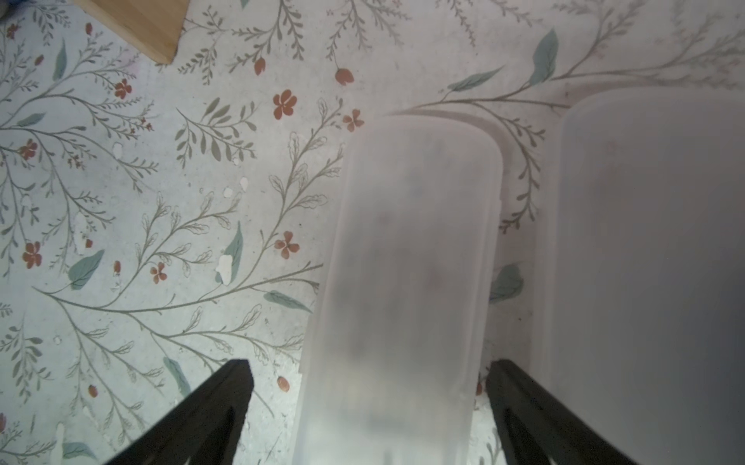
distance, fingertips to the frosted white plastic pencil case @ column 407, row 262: 5.5 cm
